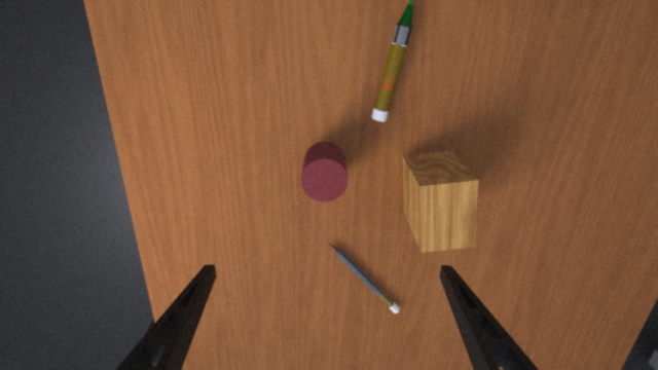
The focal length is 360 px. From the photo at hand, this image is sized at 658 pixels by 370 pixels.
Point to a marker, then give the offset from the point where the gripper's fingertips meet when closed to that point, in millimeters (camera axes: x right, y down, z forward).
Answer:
(394,64), offset (49, -130, 105)

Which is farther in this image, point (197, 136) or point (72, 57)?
point (72, 57)

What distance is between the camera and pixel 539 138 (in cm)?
31.0

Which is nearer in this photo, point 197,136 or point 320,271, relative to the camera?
point 197,136

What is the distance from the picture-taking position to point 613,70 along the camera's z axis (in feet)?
0.943

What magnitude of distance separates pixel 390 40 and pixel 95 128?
934 mm

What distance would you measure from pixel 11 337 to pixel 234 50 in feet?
5.002

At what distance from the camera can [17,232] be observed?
3.507 ft

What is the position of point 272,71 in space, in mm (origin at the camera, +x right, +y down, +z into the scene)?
(-44, -89, 285)

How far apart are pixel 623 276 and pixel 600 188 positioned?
11.4 centimetres

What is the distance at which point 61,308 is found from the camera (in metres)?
1.189

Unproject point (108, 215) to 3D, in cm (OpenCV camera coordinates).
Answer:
(-63.6, 8.7, 104.8)

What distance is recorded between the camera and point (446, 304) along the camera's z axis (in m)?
0.384

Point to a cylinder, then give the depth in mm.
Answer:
(324, 172), 275 mm

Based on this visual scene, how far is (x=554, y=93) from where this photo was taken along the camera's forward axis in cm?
29.4

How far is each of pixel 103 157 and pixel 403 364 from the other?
93.1cm

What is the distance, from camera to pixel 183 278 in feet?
1.201

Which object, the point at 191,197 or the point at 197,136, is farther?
the point at 191,197

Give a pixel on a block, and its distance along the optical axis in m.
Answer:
[440, 200], 0.262 m

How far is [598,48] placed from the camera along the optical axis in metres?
0.281

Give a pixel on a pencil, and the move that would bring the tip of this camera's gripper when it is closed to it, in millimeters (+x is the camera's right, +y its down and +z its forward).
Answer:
(365, 279), offset (37, 54, 193)
